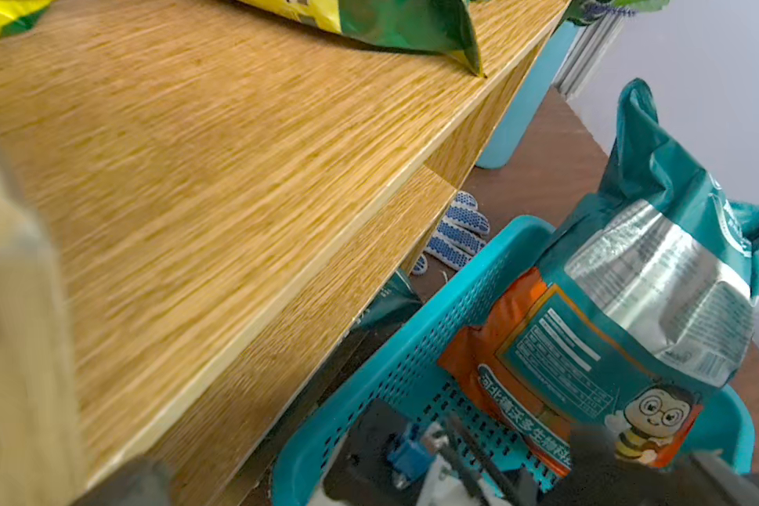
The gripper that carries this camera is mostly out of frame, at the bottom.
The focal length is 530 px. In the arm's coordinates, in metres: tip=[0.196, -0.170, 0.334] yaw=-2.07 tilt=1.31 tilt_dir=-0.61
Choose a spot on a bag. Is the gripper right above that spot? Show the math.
Bag: at (607, 342)
Where the gripper would land: (406, 483)
Offset right in the image ≈ 0.228 m
Offset up in the image ≈ 0.175 m
Image right, in the arm's axes = (cos(yaw), sin(yaw)) = (cos(-2.07), sin(-2.07)) = (-0.479, -0.878)
Image up, in the arm's axes = (-sin(yaw), cos(yaw)) = (0.878, -0.479)
Move = offset right · image right + offset up · image up = 0.228 · (-0.479, -0.878) + 0.175 · (0.878, -0.479) = (0.044, -0.284) m
New position = tip + move = (0.196, -0.170) + (0.044, -0.284) = (0.240, -0.454) m
Distance to move = √(0.044² + (-0.284)²) = 0.287 m
Lined up (within 0.02 m)? 0.287 ≥ 0.02, so no
